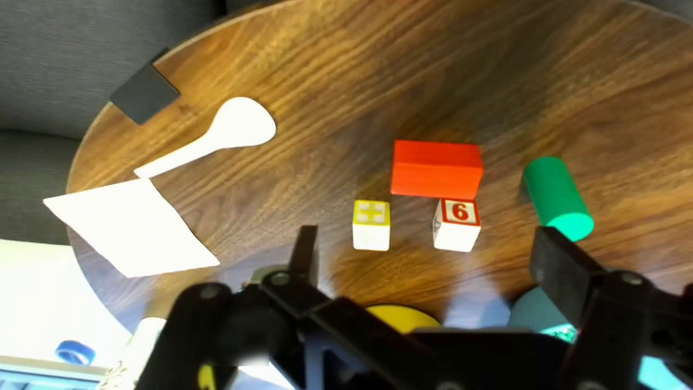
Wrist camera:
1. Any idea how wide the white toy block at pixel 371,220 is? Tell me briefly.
The white toy block at pixel 371,220 is approximately 0.030m in width.
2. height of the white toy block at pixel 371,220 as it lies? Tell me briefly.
The white toy block at pixel 371,220 rises 0.030m from the table.
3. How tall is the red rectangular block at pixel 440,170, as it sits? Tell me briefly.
As it sits, the red rectangular block at pixel 440,170 is 0.030m tall.
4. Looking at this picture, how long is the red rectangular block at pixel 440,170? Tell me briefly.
Taking its longest dimension, the red rectangular block at pixel 440,170 measures about 0.059m.
